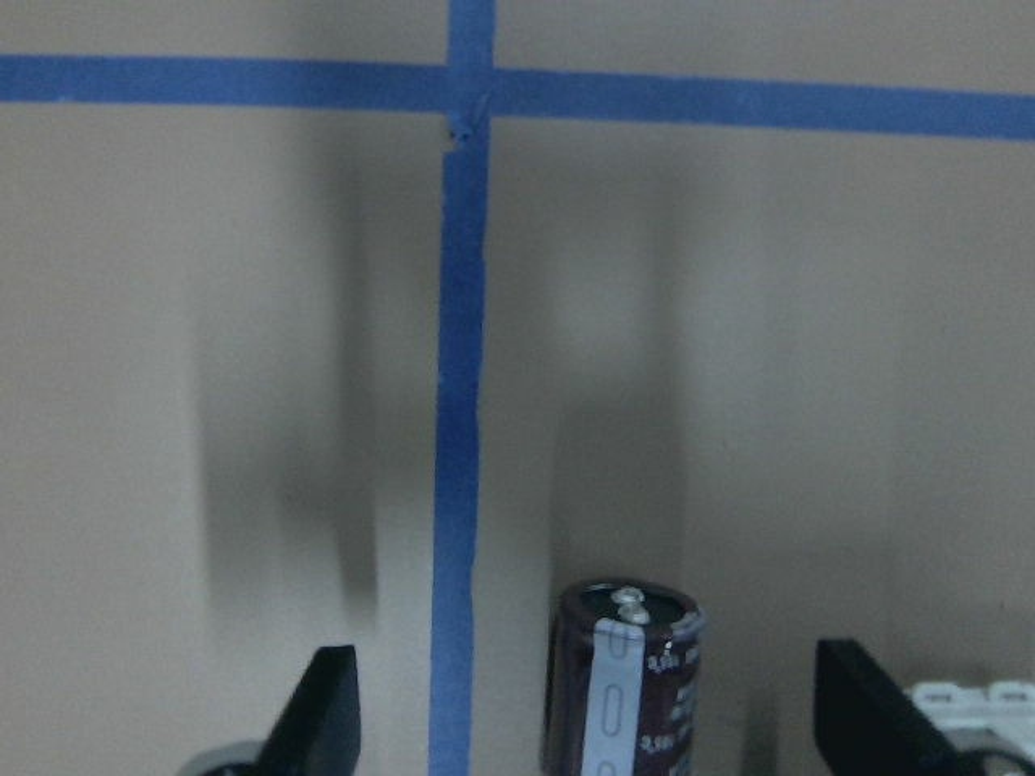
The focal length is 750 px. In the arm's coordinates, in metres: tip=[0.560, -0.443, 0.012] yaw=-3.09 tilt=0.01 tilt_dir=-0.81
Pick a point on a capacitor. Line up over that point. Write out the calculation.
Capacitor: pixel (628, 686)
Spot straight below the gripper: (579, 659)
Error right in the picture ≈ 0.008 m
Error up in the picture ≈ 0.004 m
Picture right, in the arm's axes = (cos(yaw), sin(yaw)) = (cos(-3.09), sin(-3.09)) = (-0.999, -0.052)
Picture up, in the arm's axes = (-sin(yaw), cos(yaw)) = (0.052, -0.999)
Move = error right × picture right + error up × picture up = 0.008 × (-0.999, -0.052) + 0.004 × (0.052, -0.999) = (-0.008, -0.004) m
Target = tip + move = (0.560, -0.443) + (-0.008, -0.004) = (0.552, -0.447) m
Distance to move = √((-0.008)² + (-0.004)²) = 0.009 m
Lined up before the move (within 0.02 m)? 0.009 < 0.02, so yes
